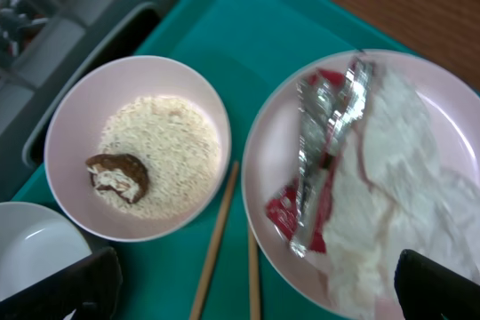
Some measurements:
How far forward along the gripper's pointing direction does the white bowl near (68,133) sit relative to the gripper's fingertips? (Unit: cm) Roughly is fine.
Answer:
About 11 cm along the axis.
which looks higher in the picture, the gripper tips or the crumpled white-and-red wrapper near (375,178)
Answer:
In the picture, the crumpled white-and-red wrapper near (375,178) appears higher than the gripper tips.
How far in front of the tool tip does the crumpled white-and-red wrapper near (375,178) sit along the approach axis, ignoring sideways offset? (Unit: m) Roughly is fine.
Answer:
Around 0.11 m forward.
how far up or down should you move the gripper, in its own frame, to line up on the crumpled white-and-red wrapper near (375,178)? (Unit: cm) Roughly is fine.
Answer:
You'd move 3 cm down.
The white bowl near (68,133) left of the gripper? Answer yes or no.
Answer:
yes
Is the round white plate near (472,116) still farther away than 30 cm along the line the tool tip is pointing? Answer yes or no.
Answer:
no
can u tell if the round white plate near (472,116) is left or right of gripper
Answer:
For the round white plate near (472,116), it's right.
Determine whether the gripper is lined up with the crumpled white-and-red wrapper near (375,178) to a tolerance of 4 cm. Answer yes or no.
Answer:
no
